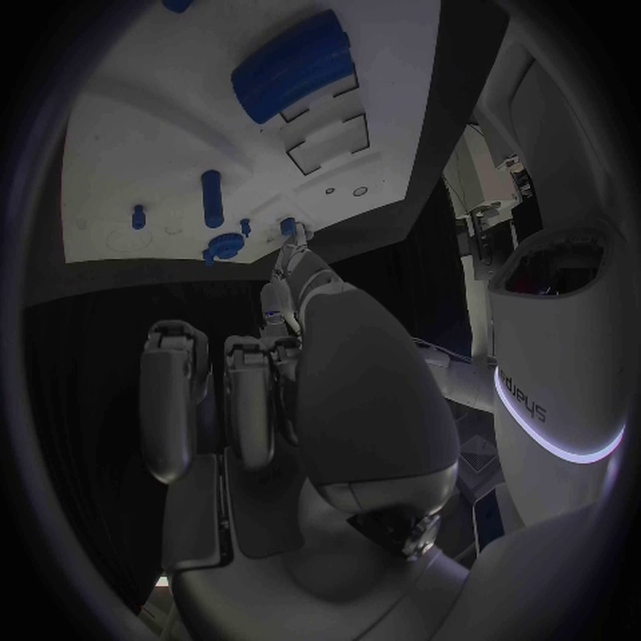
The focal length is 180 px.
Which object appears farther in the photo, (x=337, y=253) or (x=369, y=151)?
(x=337, y=253)

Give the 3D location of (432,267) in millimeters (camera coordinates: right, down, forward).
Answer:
(889, -319, 1202)

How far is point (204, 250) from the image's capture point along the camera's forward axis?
269 mm

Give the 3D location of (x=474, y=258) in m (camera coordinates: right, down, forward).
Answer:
(1.332, -0.412, 1.138)

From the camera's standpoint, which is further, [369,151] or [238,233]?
[238,233]

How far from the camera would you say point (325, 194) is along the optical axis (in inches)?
8.70

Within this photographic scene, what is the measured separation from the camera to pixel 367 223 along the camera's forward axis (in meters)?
0.387

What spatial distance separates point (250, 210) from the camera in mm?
209

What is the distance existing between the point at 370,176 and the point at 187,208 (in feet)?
0.716

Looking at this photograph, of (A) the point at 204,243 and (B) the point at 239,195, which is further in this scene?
(A) the point at 204,243

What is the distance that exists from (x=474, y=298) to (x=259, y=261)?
271.4 cm

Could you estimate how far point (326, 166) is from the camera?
16.5 cm

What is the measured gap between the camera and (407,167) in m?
0.188

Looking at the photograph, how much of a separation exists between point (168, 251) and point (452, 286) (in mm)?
1572

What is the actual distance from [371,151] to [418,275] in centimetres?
133.2

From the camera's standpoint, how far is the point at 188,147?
3.20 inches

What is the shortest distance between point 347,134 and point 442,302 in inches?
55.81

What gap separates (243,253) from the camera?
355 millimetres

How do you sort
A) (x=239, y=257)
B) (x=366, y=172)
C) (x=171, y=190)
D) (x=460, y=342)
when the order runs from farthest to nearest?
(x=460, y=342) > (x=239, y=257) > (x=366, y=172) > (x=171, y=190)

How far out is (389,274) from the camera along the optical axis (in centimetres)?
128.1

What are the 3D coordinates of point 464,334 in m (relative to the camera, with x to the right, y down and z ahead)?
(1.124, 0.094, 1.101)

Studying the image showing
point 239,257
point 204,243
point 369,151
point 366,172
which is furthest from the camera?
point 239,257

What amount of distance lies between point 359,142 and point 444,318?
1413 millimetres
